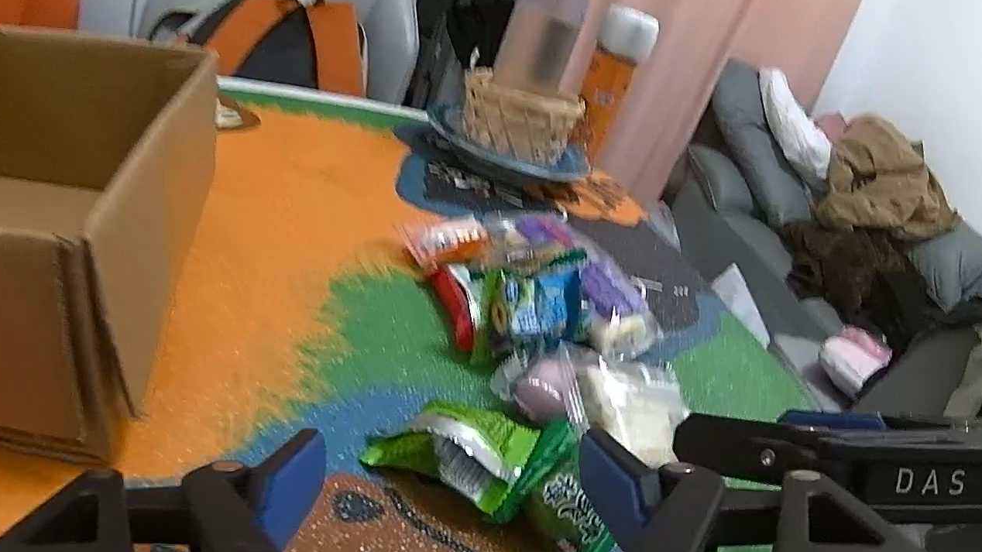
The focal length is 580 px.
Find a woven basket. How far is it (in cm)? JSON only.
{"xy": [518, 122], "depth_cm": 47.9}
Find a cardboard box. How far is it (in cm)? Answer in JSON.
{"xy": [23, 185], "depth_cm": 27.8}
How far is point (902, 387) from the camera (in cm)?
76.2
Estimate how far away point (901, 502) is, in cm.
12.1
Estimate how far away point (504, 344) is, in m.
0.28
